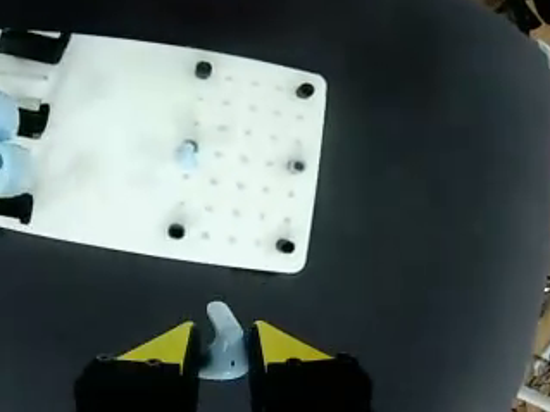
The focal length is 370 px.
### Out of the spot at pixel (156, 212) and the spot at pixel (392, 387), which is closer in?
The spot at pixel (156, 212).

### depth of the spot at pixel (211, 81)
About 26.1 centimetres.

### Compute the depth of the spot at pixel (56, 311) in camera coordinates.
About 23.4 centimetres.

